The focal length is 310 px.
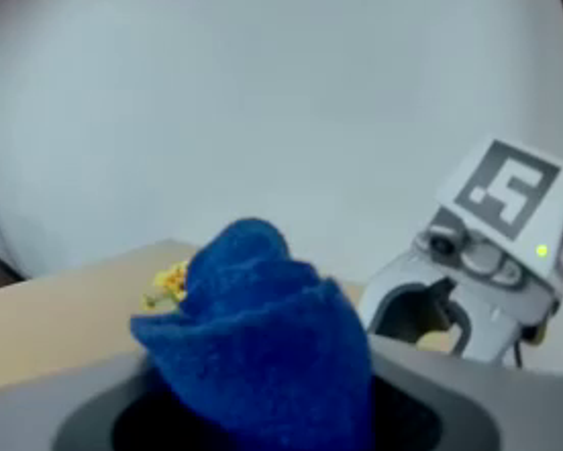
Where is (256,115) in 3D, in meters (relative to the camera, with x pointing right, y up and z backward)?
(-0.077, 0.346, -0.922)

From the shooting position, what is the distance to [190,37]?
0.94 meters

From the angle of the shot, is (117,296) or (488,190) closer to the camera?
(488,190)

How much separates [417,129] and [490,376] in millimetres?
812

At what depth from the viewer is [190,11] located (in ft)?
3.02

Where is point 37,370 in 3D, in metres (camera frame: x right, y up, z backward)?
(-0.387, -0.251, -0.401)

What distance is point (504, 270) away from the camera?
0.17 m

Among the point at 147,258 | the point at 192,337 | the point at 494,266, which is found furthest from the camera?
the point at 147,258

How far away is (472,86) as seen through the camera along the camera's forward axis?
69.1 cm

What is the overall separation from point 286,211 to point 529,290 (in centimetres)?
80.7

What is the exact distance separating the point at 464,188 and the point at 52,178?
6.122 feet

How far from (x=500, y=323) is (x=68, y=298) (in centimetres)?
78.2

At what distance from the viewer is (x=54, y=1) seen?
1.20 metres

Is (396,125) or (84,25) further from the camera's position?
(84,25)

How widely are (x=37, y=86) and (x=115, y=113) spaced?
0.80m

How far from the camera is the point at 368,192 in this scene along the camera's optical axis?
851 millimetres

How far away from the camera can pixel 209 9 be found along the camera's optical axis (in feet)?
2.94

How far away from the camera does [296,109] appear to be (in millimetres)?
873

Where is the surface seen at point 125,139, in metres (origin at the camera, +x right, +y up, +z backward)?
(-0.650, 0.349, -1.152)

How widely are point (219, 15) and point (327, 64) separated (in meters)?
0.43

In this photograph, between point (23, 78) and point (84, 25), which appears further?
point (23, 78)

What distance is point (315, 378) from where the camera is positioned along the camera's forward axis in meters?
0.07

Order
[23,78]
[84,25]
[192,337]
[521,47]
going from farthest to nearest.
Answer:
[23,78]
[84,25]
[521,47]
[192,337]
